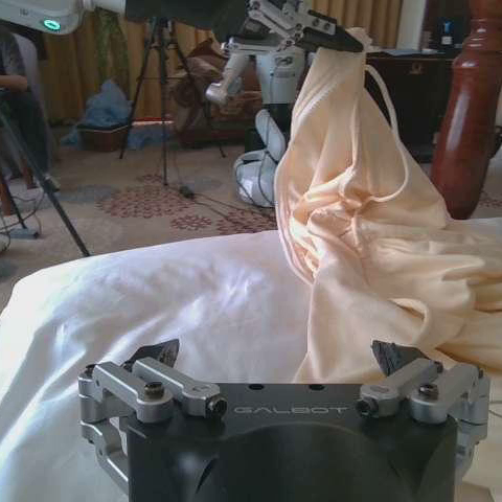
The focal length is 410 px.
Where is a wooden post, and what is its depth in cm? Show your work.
Location: (481, 67)
Opposite edges: (449, 101), (495, 111)
Size in pixels = √((495 − 449)² + (111 − 101)²) = 47 px
Physical size ≈ 7.7 cm
Depth = focal length × physical size / size in pixels = 410 × 7.7 / 47 = 67.2 cm
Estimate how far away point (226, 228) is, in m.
2.060
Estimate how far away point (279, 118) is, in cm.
232.7
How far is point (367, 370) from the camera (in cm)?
32.9
